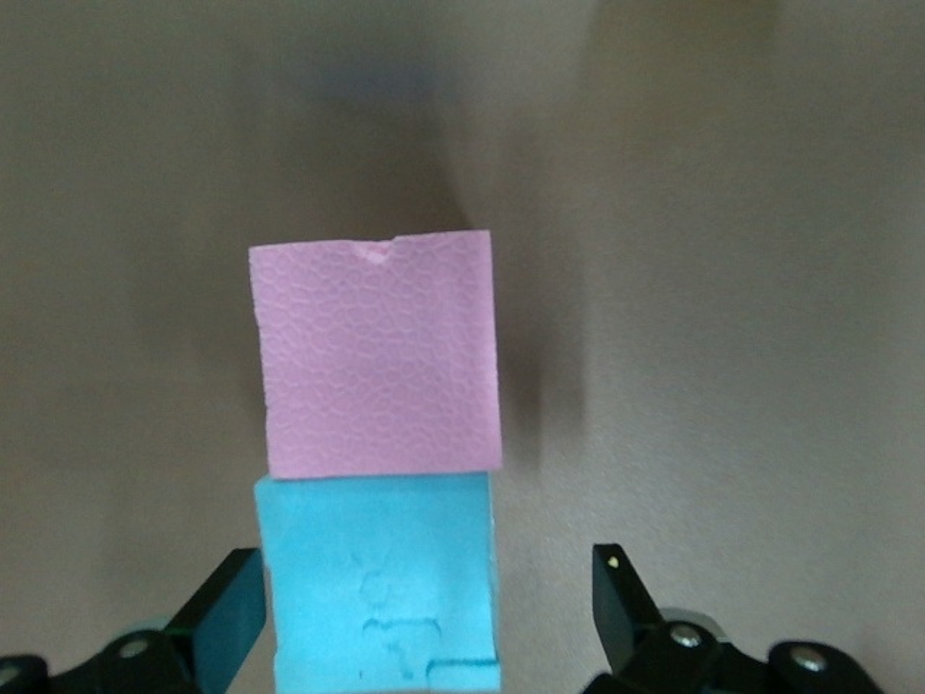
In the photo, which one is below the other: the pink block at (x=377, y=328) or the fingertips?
the fingertips
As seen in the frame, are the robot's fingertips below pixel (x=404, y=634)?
no
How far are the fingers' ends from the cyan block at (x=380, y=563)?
2.4 cm
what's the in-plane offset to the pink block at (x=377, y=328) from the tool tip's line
1.1 cm left, then 6.7 cm up
